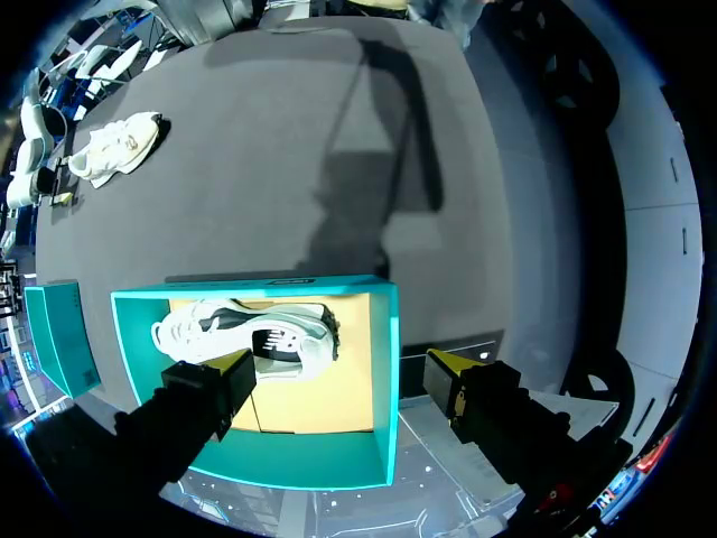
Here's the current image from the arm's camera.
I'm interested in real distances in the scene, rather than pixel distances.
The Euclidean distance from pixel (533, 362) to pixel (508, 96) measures 63.3 centimetres.
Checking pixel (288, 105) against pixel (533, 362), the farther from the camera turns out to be pixel (533, 362).
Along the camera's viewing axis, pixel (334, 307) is 35.3 centimetres out.
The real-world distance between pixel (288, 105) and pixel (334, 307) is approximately 35.4 centimetres.
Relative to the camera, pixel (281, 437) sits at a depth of 33.7 centimetres.
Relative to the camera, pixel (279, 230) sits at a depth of 34.5 centimetres.
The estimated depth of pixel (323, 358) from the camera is 24.9 centimetres.
